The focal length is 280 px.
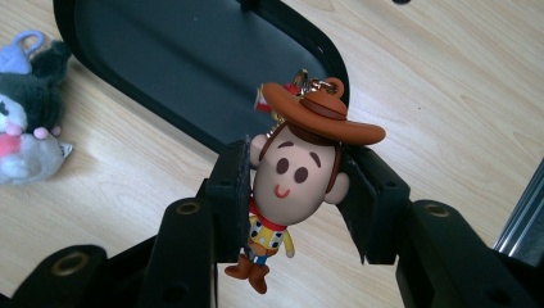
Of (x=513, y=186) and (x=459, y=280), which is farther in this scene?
(x=513, y=186)

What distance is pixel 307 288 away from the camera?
0.969ft

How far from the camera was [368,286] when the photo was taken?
0.301 meters

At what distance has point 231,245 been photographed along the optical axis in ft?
0.254

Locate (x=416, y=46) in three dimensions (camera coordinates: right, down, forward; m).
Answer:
(0.161, -0.119, 0.308)

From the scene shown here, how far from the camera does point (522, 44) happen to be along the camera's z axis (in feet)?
1.045

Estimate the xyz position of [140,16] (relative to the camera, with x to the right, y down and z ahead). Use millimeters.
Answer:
(-133, -140, 282)

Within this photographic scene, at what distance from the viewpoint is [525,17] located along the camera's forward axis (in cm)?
31.9

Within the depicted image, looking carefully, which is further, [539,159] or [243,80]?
[539,159]

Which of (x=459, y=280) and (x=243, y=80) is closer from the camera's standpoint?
(x=459, y=280)

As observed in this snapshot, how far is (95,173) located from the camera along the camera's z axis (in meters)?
0.280

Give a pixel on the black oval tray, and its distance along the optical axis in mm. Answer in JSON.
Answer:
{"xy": [159, 58], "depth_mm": 283}

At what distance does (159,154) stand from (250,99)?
0.109 meters

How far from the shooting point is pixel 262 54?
11.49 inches

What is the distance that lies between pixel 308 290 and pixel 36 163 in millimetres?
284

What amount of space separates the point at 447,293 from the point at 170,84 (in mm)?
287

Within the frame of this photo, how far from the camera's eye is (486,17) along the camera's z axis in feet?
1.034

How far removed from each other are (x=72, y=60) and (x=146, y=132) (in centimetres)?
10.3
